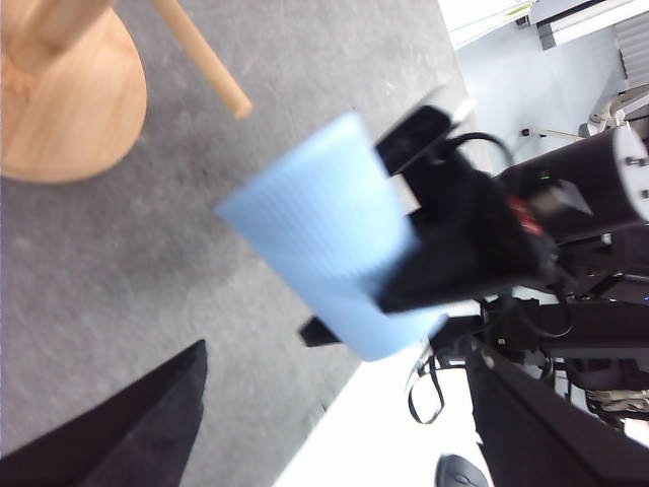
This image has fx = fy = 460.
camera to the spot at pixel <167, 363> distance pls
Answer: 0.106 m
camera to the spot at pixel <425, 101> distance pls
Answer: 0.235 m
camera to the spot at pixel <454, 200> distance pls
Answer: 0.226 m
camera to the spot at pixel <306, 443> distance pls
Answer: 0.426 m
